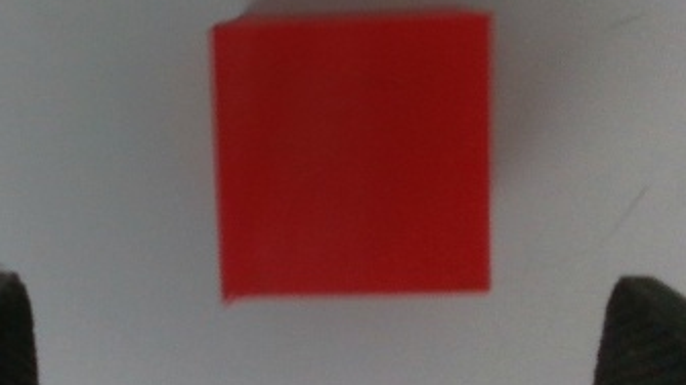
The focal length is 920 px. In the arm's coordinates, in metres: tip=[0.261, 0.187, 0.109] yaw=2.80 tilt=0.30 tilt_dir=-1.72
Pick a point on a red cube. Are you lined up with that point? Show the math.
Red cube: at (357, 156)
Where the gripper would land: (307, 269)
Error right in the image ≈ 0.009 m
Error up in the image ≈ 0.021 m
Image right, in the arm's axes = (cos(yaw), sin(yaw)) = (cos(2.80), sin(2.80)) = (-0.942, 0.335)
Image up, in the arm's axes = (-sin(yaw), cos(yaw)) = (-0.335, -0.942)
Move = error right × image right + error up × image up = 0.009 × (-0.942, 0.335) + 0.021 × (-0.335, -0.942) = (-0.016, -0.017) m
New position = tip + move = (0.261, 0.187) + (-0.016, -0.017) = (0.245, 0.170) m
Length of the move = √((-0.016)² + (-0.017)²) = 0.023 m
Lined up (within 0.02 m)? 0.023 ≥ 0.02, so no
